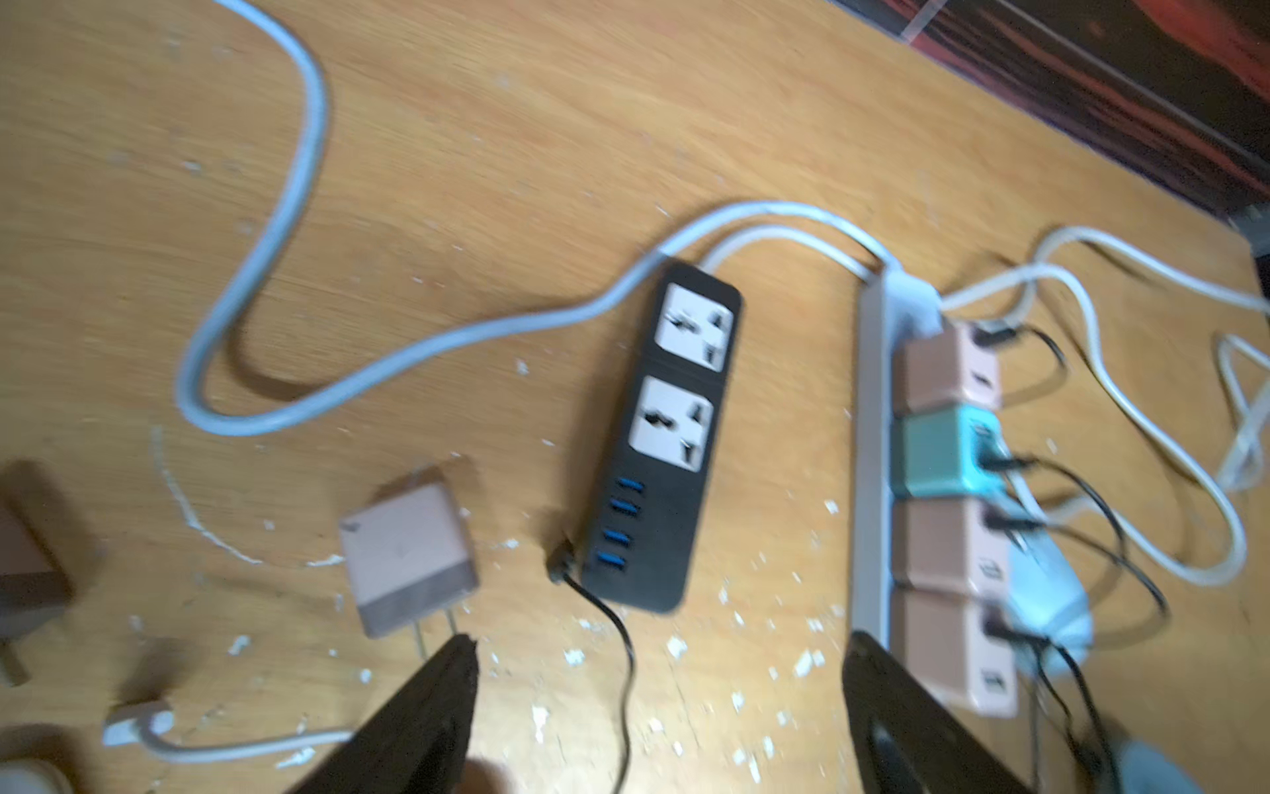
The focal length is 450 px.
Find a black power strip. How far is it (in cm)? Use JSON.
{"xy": [659, 447], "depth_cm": 20.5}
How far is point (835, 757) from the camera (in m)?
0.231
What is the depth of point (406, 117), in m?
0.233
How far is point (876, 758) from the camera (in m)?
0.084
